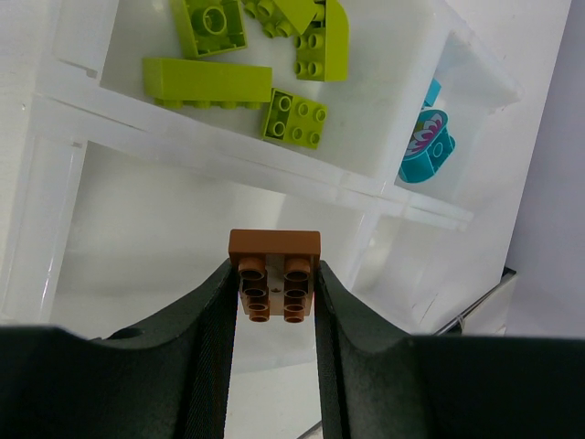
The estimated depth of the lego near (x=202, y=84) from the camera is 18 cm.
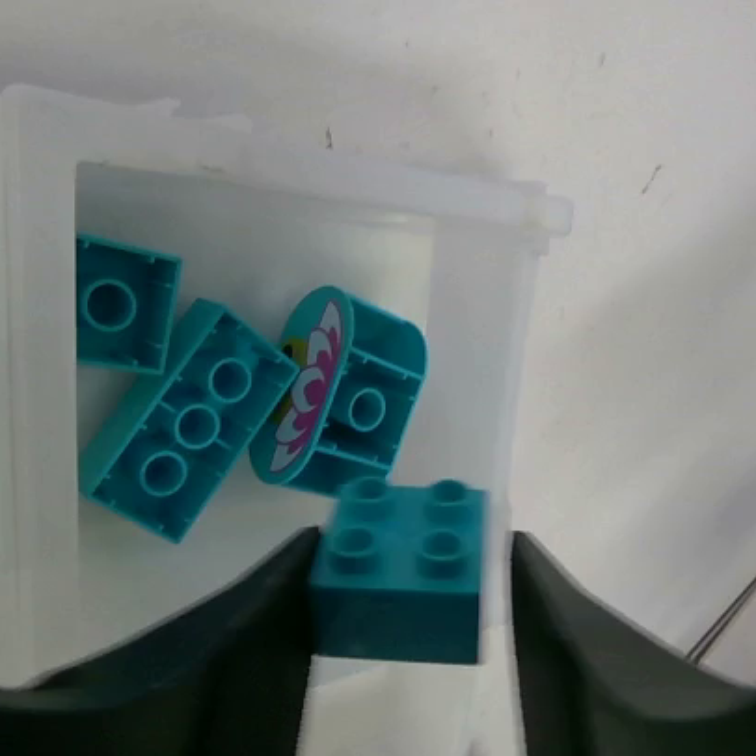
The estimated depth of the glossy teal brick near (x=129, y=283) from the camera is 18 cm.
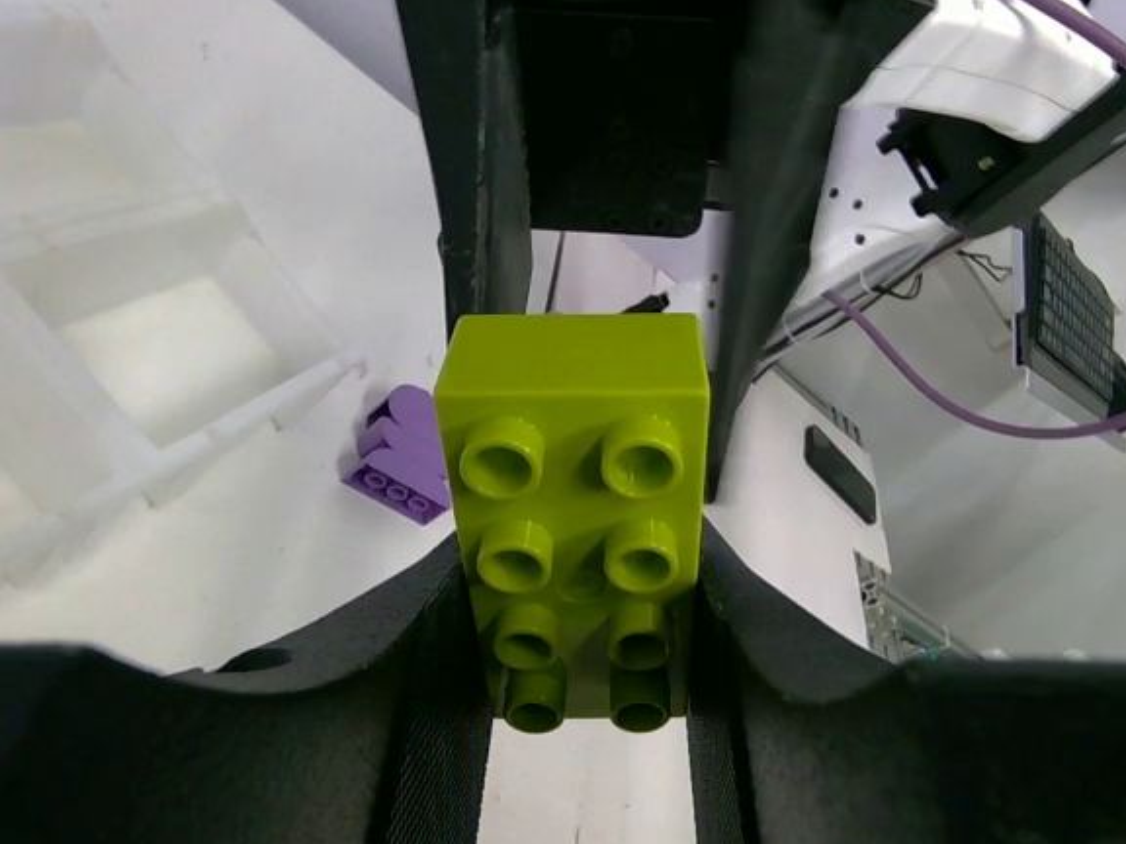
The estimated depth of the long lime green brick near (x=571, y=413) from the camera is 9 cm.
